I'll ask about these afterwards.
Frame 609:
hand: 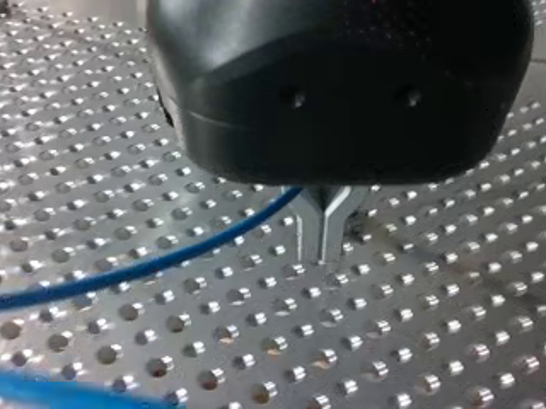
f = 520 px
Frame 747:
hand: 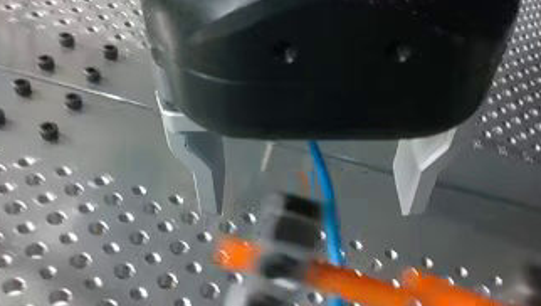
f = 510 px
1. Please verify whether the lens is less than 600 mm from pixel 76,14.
yep
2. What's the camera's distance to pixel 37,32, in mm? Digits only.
355
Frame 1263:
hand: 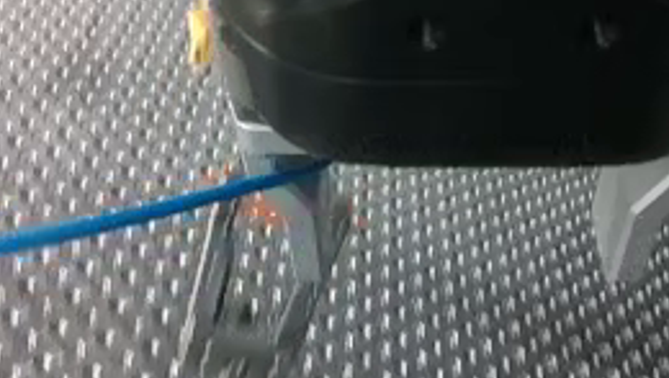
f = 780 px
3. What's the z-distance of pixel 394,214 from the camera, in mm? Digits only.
500
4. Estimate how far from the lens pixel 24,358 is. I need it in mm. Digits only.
340
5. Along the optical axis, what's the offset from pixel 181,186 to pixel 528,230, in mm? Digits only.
73
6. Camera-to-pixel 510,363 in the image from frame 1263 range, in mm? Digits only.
419
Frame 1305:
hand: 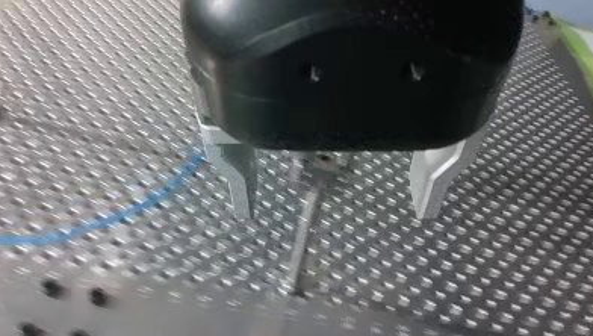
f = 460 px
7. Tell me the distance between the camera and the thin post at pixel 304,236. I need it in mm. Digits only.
293
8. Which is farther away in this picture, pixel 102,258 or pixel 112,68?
pixel 112,68
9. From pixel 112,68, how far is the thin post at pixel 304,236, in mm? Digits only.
315
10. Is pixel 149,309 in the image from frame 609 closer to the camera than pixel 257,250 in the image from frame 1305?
yep
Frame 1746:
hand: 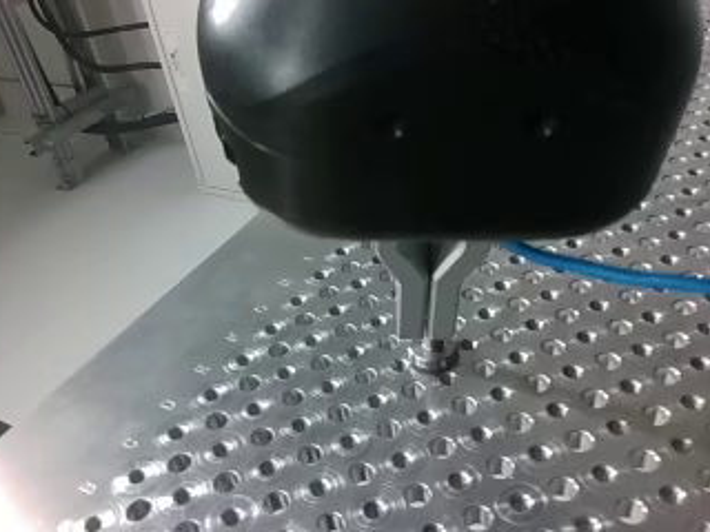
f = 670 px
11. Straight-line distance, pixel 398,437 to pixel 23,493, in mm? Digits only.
129
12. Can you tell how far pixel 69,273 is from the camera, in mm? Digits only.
1653
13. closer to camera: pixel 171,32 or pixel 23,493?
pixel 23,493
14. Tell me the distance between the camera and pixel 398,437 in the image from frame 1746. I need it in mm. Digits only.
231
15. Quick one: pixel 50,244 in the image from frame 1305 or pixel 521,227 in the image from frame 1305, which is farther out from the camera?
pixel 521,227 in the image from frame 1305
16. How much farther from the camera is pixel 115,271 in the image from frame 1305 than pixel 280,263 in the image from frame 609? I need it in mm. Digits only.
82
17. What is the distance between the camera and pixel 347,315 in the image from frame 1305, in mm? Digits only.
322
